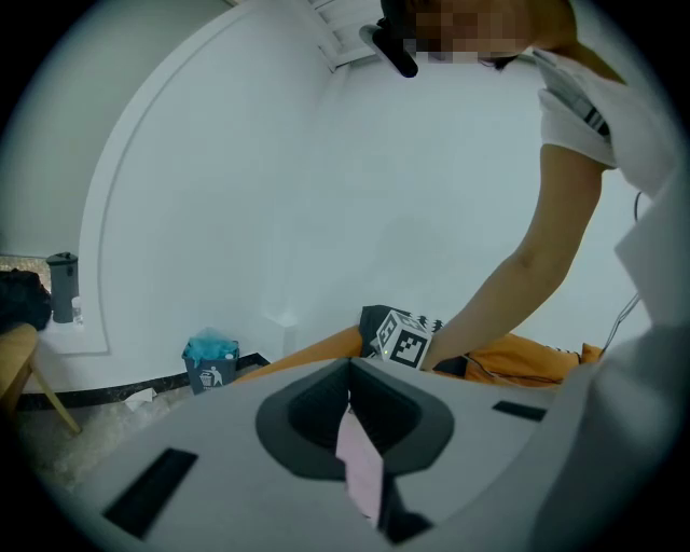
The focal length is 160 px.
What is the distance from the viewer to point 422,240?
68.5 cm

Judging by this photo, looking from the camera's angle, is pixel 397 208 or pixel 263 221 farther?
pixel 263 221

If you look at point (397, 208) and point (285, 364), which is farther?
point (397, 208)

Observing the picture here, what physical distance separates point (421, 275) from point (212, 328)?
109.3 cm

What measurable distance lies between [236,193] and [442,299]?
1120 millimetres

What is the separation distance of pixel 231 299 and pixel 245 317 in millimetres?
156

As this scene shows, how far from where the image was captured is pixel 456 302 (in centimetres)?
61.4

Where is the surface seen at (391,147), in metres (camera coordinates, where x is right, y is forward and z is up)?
(0.254, 0.748, 0.717)

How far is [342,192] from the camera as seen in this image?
0.866m

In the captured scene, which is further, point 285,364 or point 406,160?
point 406,160

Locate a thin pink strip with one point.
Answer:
(361,475)

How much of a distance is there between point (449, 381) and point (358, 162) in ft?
3.434

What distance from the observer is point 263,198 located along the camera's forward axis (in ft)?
2.773

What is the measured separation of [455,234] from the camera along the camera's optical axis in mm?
620

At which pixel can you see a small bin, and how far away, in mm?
[210,366], 540 mm

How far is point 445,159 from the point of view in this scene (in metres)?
0.627

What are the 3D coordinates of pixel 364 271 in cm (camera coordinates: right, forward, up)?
(9.3, 79.9, 2.4)

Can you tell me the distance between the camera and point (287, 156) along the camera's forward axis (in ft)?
2.939

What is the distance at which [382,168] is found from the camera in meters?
0.772
